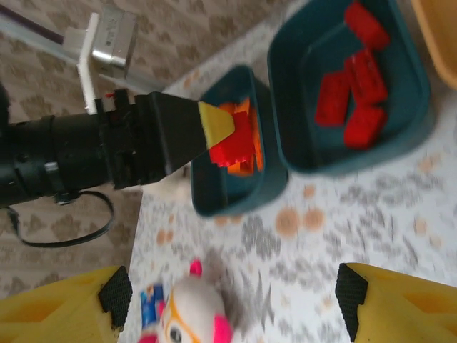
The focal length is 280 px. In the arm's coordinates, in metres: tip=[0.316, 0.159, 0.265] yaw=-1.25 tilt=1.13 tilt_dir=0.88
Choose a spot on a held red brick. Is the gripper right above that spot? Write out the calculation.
Held red brick: pixel (232, 146)
Going straight down, the gripper lands at: (445, 288)
Offset right in the image: about -0.079 m
Offset up in the image: about 0.112 m
Image right, in the arm's axes = (cos(yaw), sin(yaw)) = (cos(-1.25), sin(-1.25)) = (0.315, -0.949)
Image up, in the arm's axes = (-sin(yaw), cos(yaw)) = (0.949, 0.315)
Move = offset right * image right + offset up * image up = -0.079 * (0.315, -0.949) + 0.112 * (0.949, 0.315) = (0.081, 0.110) m
Goal = tip + move = (0.316, 0.159) + (0.081, 0.110) = (0.397, 0.269) m
Length of the move = sqrt(0.081^2 + 0.110^2) = 0.137 m
Lined up (within 0.02 m)? 0.137 >= 0.02, so no
